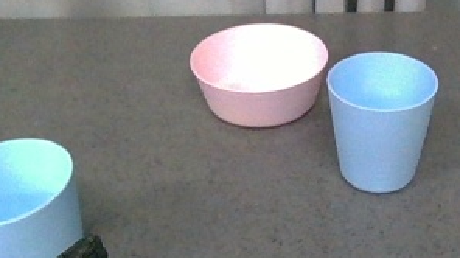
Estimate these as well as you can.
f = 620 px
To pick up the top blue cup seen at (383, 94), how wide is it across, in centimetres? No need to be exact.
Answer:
6
